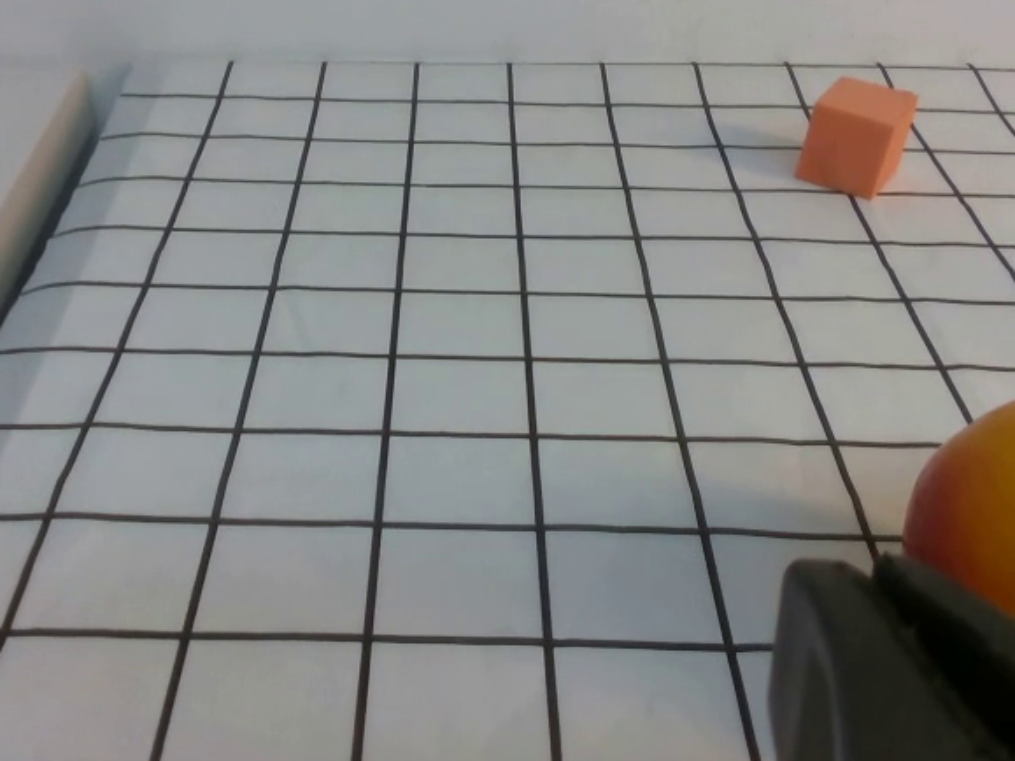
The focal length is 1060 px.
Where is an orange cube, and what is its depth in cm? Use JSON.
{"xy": [856, 134], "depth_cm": 48.0}
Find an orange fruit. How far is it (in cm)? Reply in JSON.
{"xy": [972, 495], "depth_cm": 25.4}
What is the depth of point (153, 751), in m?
0.271
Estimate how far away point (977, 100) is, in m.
0.565
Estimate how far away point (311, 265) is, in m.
0.441
